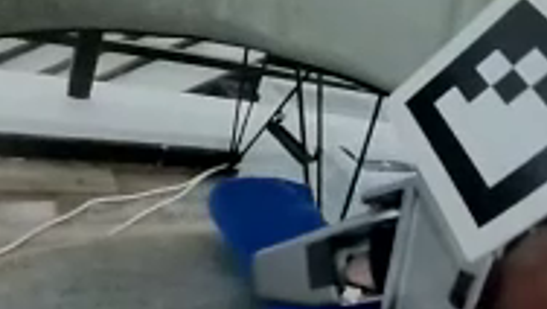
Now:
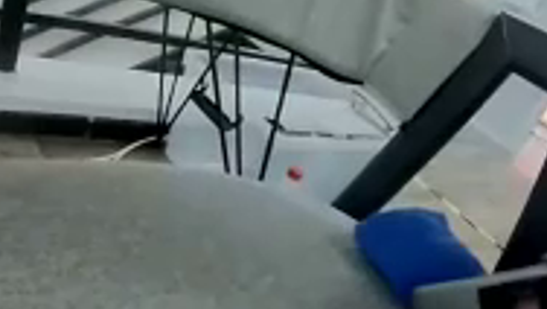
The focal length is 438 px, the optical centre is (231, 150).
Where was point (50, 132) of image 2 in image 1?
[123, 160]
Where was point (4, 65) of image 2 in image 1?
[78, 92]
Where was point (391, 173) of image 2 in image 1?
hidden
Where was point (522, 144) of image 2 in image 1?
out of view
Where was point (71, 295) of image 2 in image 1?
out of view
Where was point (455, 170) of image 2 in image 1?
hidden
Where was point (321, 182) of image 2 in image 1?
hidden
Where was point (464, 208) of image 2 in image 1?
hidden
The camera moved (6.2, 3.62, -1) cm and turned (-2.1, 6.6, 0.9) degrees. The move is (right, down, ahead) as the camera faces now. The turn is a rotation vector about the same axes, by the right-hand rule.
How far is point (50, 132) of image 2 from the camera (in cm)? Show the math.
In image 1: (123, 160)
Lens distortion: too large to triangulate
Depth: about 104.7 cm
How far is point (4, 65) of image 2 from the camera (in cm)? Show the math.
In image 1: (78, 92)
Lens distortion: too large to triangulate
Depth: about 101.5 cm
